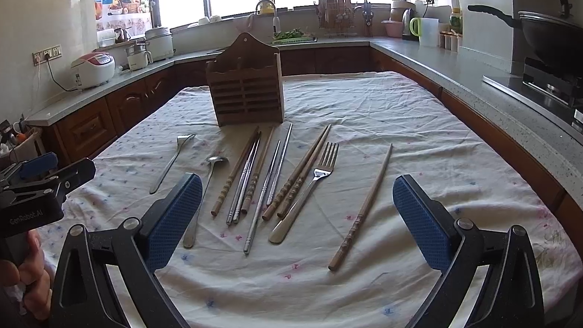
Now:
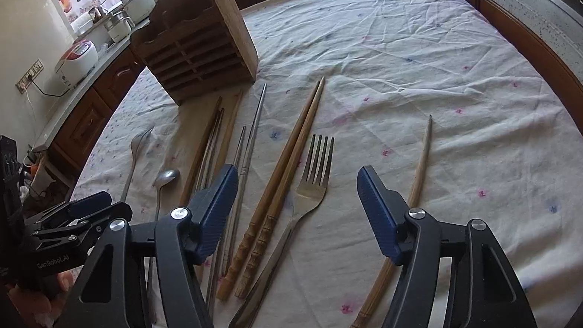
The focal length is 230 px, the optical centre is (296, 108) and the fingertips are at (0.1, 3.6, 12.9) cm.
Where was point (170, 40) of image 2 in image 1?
[237, 77]
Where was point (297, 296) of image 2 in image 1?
[318, 213]
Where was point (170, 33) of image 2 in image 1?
[238, 73]
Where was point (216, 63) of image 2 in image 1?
[262, 103]
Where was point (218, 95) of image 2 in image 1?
[255, 125]
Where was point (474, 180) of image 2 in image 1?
[415, 169]
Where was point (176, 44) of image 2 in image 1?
[240, 81]
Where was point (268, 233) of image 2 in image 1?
[300, 183]
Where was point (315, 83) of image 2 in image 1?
[324, 127]
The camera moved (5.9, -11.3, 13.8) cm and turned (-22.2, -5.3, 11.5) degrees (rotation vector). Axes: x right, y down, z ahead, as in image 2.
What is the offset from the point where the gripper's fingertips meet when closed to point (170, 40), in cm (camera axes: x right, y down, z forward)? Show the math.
In image 1: (237, 77)
Lens distortion: too large to triangulate
Estimated depth ~ 25.5 cm
Right of the camera ~ -16.2 cm
Down from the camera ~ -8.8 cm
Offset = (right, down, depth) - fingertips = (-16.2, -8.8, 25.5) - (0.1, 3.6, 12.9) = (-16.3, -12.4, 12.6) cm
Between the fingers? no
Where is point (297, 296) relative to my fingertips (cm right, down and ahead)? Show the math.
In image 1: (318, 213)
Lens distortion: too large to triangulate
Estimated depth ~ 11.3 cm
Right of the camera ~ 0.1 cm
Down from the camera ~ 12.3 cm
Offset = (right, down, depth) - fingertips = (0.1, 12.3, 11.3) - (0.1, 3.6, 12.9) = (0.0, 8.7, -1.6) cm
Between the fingers? no
